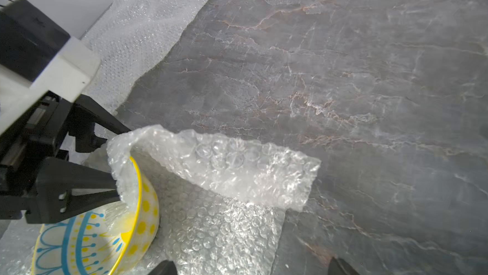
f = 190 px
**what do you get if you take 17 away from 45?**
you get 28.

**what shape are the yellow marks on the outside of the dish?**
they're roundish dots.

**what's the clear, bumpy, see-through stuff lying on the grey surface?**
bubble wrap

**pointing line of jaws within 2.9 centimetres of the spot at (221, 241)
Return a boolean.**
False

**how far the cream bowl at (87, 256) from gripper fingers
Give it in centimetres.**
About 18.8 centimetres from the cream bowl at (87, 256).

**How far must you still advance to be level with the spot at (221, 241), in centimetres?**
About 6.1 centimetres along the axis.

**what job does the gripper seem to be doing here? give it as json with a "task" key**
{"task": "wrapping a dish in bubble wrap"}

